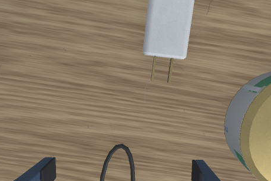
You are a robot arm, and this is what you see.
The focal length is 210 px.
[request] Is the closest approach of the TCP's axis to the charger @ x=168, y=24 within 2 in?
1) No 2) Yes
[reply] 1
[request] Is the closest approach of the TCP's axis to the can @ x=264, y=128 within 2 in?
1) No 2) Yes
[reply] 1
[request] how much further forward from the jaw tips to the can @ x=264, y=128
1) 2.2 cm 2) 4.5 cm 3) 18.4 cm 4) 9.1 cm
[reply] 1
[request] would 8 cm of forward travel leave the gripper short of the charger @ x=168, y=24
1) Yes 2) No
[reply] 2
